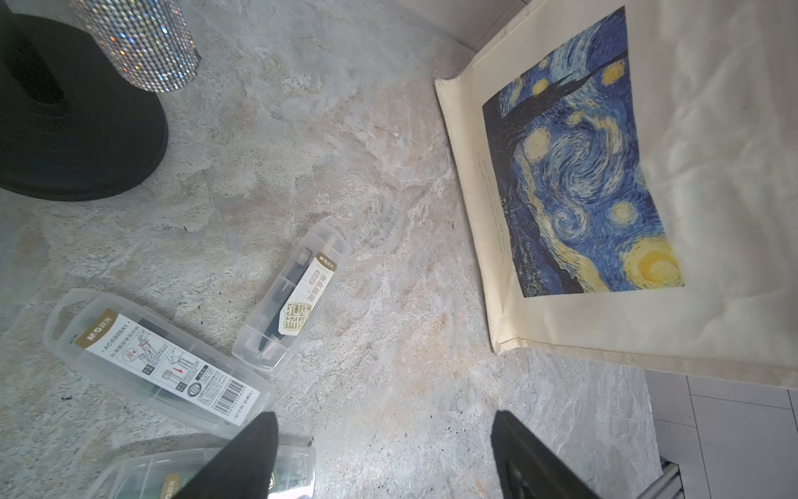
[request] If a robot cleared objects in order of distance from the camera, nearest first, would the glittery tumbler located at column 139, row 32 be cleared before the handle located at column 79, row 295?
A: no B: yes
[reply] B
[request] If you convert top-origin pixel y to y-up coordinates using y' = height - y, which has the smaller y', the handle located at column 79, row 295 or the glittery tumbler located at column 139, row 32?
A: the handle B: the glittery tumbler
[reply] A
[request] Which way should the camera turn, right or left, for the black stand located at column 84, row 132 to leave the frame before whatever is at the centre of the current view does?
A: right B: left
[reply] A
